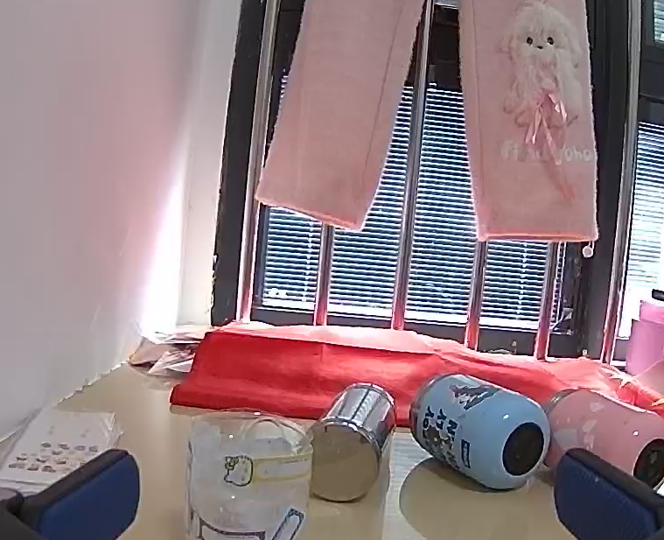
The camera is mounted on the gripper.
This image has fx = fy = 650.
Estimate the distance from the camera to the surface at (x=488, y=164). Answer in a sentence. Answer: The surface at (x=488, y=164) appears at a camera distance of 1.022 meters.
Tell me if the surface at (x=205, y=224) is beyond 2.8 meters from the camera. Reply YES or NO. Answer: NO
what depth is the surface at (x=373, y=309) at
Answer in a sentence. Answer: The surface at (x=373, y=309) appears at a camera distance of 1.163 meters.
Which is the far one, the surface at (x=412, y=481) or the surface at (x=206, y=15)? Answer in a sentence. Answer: Between the surface at (x=206, y=15) and the surface at (x=412, y=481), the one that lies farther from the camera is the surface at (x=206, y=15).
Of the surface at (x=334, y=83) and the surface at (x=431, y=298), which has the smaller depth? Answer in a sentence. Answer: Weighing the surface at (x=334, y=83) against the surface at (x=431, y=298) for camera distance, the nearer is the surface at (x=334, y=83).
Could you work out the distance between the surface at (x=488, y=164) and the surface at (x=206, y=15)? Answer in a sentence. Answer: The surface at (x=488, y=164) and the surface at (x=206, y=15) are 0.585 meters apart.
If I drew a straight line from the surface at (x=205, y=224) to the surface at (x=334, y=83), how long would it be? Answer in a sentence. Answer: The actual distance between the surface at (x=205, y=224) and the surface at (x=334, y=83) is close to 0.370 meters.
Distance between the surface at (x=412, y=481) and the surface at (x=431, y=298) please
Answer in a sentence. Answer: The 3D distance between the surface at (x=412, y=481) and the surface at (x=431, y=298) comes to 0.658 meters.
